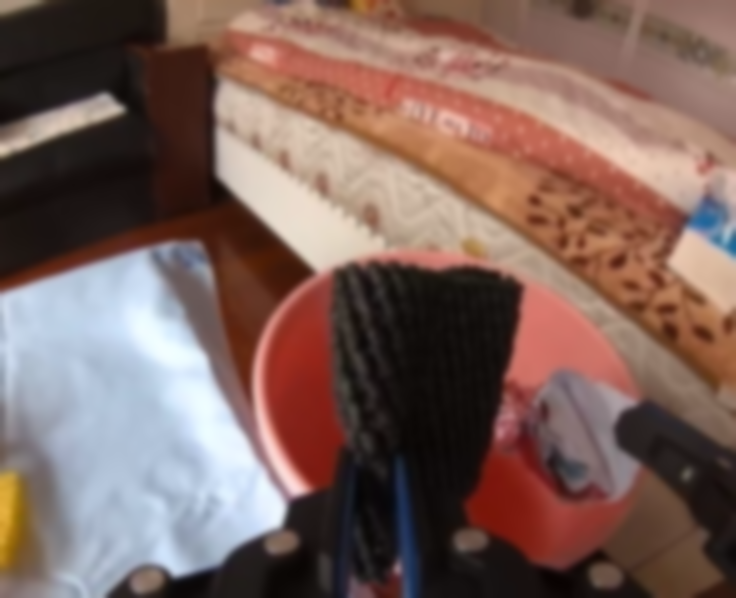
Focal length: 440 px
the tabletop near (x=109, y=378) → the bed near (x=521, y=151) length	56 cm.
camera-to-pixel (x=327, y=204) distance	87 cm.
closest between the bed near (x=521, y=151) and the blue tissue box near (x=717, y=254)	The blue tissue box.
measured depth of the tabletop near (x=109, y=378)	23 cm.
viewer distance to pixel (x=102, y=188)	105 cm.
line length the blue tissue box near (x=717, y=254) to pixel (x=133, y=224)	137 cm.
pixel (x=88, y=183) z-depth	101 cm.
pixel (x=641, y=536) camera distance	45 cm.
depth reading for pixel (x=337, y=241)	88 cm.
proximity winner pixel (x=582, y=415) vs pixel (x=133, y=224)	Pixel (x=582, y=415).
